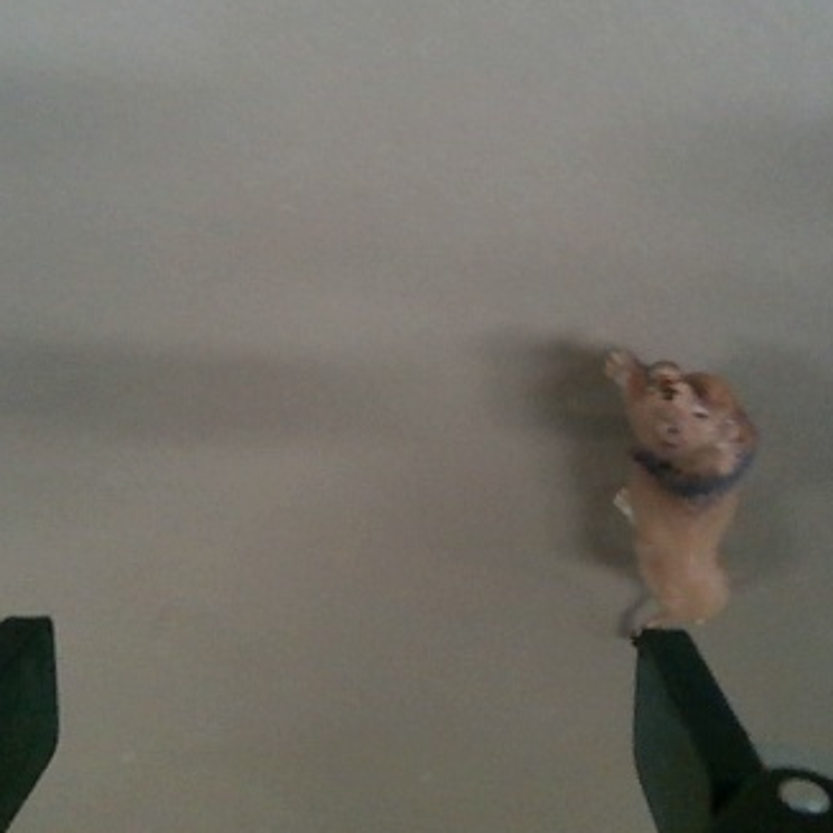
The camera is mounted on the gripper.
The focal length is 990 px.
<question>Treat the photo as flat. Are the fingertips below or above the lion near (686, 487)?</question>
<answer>Below</answer>
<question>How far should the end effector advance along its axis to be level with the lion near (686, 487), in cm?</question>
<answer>Approx. 11.3 centimetres</answer>
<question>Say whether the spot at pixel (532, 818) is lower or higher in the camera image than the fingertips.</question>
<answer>Lower</answer>
